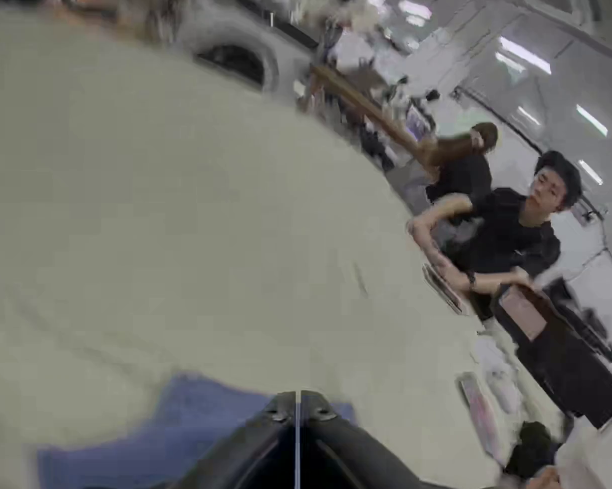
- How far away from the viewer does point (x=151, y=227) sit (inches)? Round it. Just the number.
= 10
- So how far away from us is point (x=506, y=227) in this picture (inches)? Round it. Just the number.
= 38
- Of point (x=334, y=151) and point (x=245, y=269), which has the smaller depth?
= point (x=245, y=269)
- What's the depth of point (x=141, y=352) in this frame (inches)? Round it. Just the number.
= 7
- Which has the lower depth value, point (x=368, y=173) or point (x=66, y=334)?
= point (x=66, y=334)
